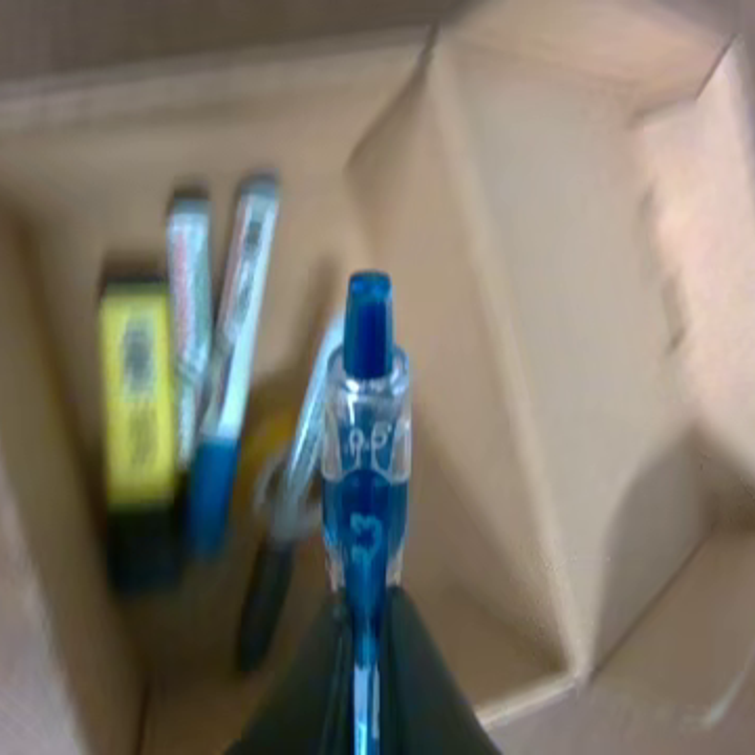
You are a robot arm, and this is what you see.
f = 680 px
Estimate the yellow highlighter seen at x=135, y=296's real width, not how big it looks in the image. (Unit: millimetres) Answer in JSON.
=> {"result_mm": 24}
How far does the yellow highlighter seen at x=135, y=296 extend at its longest (millimetres)? Answer in JSON.
=> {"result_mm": 114}
closest to cam between the box and the yellow highlighter seen at x=135, y=296? Answer in JSON.
=> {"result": "box"}
